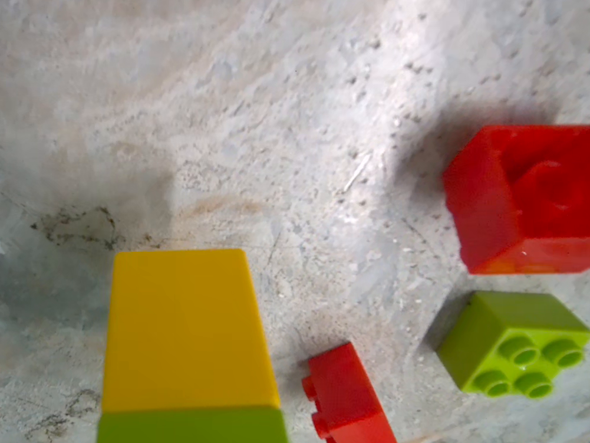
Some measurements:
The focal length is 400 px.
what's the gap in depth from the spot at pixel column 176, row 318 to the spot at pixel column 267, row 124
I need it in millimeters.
approximately 39 millimetres

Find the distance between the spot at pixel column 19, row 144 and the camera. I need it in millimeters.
approximately 97 millimetres

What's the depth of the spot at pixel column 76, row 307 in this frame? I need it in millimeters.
approximately 127 millimetres

